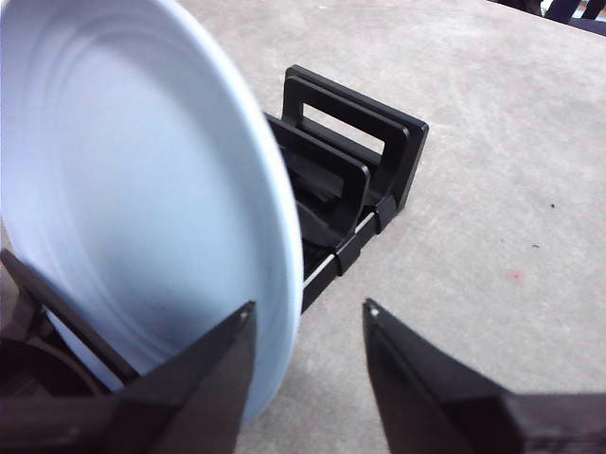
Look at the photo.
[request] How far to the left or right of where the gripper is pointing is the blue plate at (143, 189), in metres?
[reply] 0.068 metres to the left
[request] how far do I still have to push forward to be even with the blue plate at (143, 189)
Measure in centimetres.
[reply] 5.5 centimetres
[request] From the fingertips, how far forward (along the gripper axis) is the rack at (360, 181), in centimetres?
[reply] 14.1 centimetres
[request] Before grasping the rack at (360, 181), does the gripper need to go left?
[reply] No
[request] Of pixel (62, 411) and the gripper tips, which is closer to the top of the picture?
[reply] The gripper tips
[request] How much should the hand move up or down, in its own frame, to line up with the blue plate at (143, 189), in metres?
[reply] 0.025 metres up
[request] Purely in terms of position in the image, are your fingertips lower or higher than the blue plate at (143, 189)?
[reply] Lower
